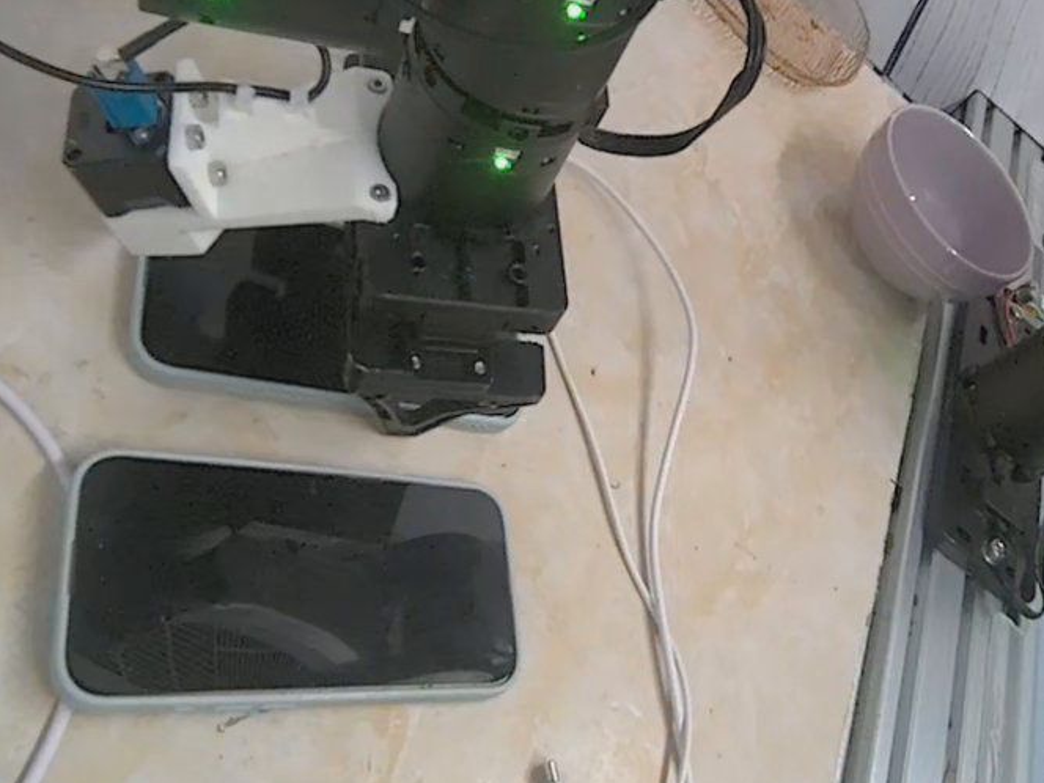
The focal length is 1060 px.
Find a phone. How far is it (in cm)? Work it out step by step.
Position in the image: (257, 585)
Endpoints: (64, 578), (510, 583)
Size in the image = sqrt((510 - 64)**2 + (583 - 578)**2) = 446 px
True size ~ 14.4 cm
Depth = focal length * true size / size in the image = 1060 * 14.4 / 446 = 34.2 cm
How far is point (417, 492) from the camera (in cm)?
38.0
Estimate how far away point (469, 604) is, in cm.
37.0
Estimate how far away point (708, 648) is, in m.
0.421
